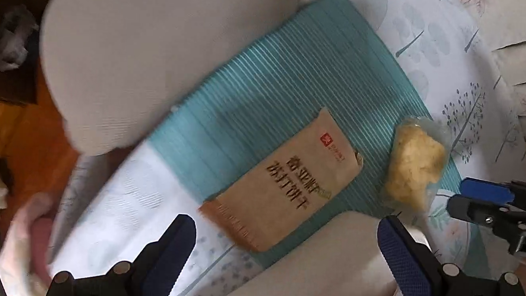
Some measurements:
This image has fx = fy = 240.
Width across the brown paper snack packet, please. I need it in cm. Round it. 6 cm
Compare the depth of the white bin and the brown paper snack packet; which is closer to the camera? the white bin
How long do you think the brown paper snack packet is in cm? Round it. 12 cm
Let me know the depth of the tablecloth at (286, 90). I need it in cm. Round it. 18 cm
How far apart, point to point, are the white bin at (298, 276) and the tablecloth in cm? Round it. 13 cm
